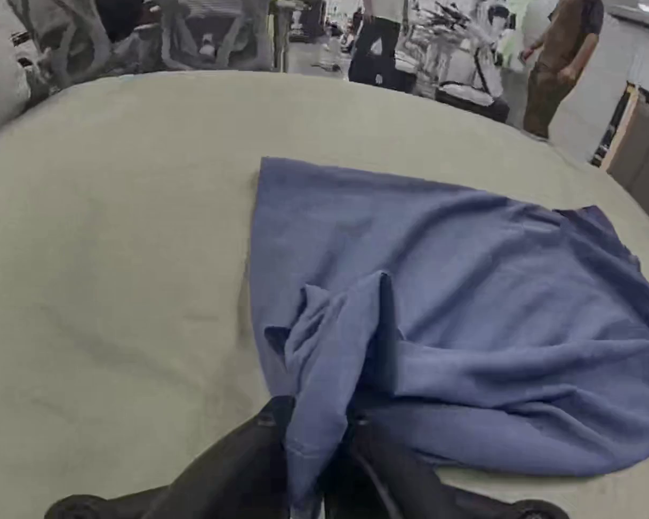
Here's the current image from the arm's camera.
Operator: In this picture, how far from the camera is the point at (259, 221)?
Robot: 23.8 cm
Operator: How far does the camera sit from the point at (537, 293)?
Robot: 21.8 cm
Operator: nearer the camera? the point at (124, 278) or the point at (253, 141)
Robot: The point at (124, 278)
Operator: Is the point at (114, 73) more remote from the camera than the point at (508, 88)?
Robot: No
Operator: The point at (342, 146) — depth?
Robot: 39.1 cm
